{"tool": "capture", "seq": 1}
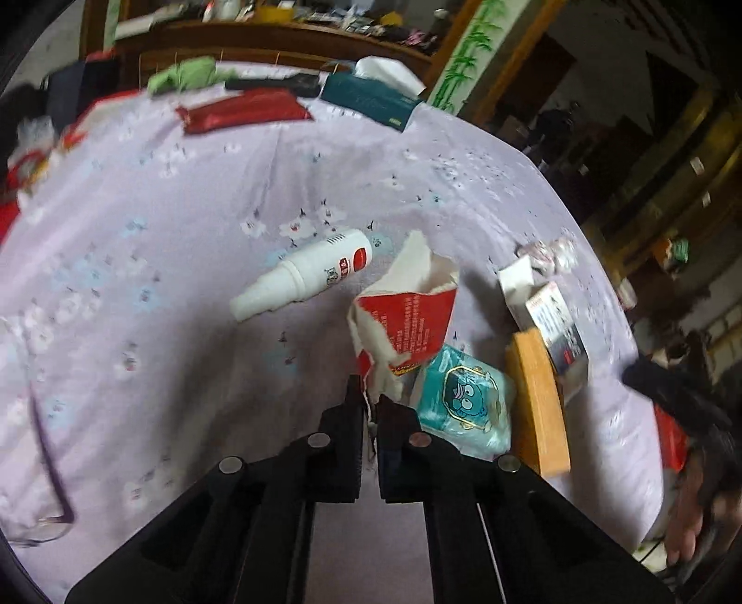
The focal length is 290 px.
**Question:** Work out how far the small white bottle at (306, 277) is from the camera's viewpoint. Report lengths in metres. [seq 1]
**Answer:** Around 0.17 metres.

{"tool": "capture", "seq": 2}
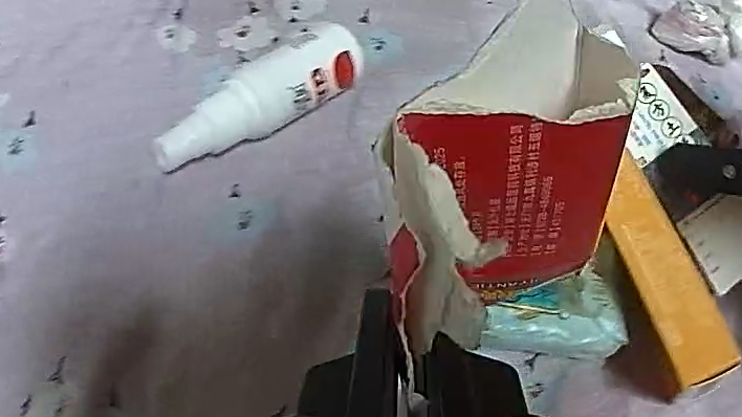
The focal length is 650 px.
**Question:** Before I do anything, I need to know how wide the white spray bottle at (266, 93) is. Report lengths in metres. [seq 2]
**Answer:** About 0.03 metres.

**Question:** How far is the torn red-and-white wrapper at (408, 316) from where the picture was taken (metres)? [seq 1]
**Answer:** That's 0.11 metres.

